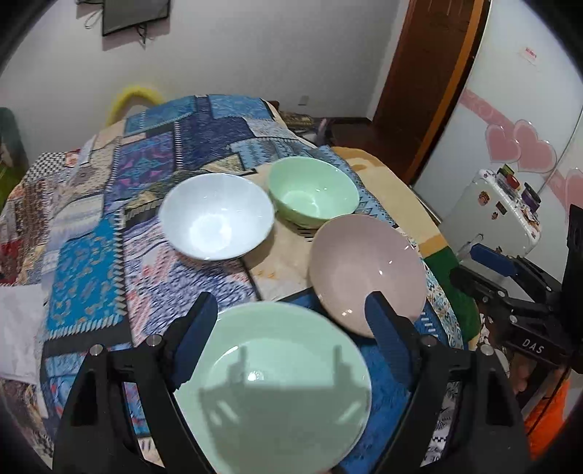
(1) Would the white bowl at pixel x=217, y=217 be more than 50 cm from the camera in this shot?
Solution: no
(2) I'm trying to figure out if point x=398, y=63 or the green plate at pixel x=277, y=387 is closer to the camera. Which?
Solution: the green plate at pixel x=277, y=387
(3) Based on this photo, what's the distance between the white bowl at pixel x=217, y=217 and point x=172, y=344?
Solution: approximately 25.8 cm
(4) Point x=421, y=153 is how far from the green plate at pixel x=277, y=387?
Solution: approximately 136.0 cm
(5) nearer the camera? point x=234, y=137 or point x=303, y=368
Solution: point x=303, y=368
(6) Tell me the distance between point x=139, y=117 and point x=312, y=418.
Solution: approximately 86.5 cm
